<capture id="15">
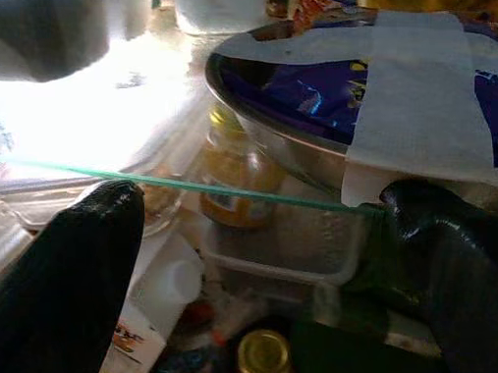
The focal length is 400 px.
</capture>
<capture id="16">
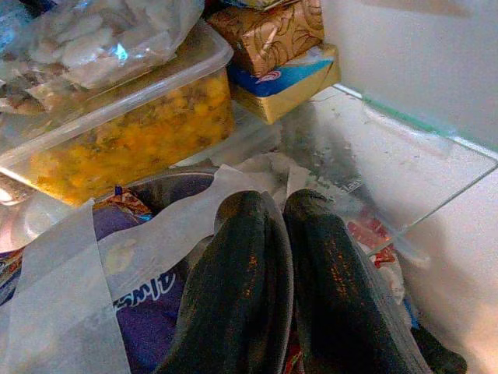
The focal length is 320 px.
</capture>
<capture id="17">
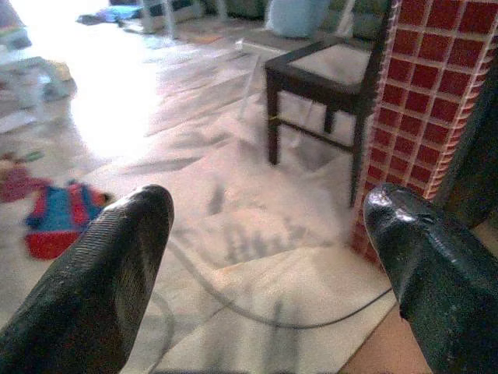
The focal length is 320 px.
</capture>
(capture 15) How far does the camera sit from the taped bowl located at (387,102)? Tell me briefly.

Looks like 116 millimetres.

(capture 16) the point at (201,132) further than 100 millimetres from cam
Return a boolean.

true

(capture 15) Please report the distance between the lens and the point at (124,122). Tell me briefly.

252 millimetres.

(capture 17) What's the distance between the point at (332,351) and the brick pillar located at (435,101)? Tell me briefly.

Somewhere around 575 millimetres.

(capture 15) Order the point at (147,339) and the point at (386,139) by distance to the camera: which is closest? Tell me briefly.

The point at (386,139), I think.

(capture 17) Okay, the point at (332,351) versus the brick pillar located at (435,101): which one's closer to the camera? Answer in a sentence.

The brick pillar located at (435,101) is closer to the camera.

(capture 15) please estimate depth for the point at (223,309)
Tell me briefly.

Depth: 290 millimetres.

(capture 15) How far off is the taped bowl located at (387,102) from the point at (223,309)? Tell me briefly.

Close to 216 millimetres.

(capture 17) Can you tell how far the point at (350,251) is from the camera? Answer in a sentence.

The point at (350,251) sits about 918 millimetres away.

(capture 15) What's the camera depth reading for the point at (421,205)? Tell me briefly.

About 86 millimetres from the camera.

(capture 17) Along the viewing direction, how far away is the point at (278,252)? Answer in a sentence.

I'd estimate 933 millimetres.

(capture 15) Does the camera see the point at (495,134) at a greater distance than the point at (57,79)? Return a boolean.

false

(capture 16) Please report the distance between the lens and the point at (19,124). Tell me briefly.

About 189 millimetres from the camera.

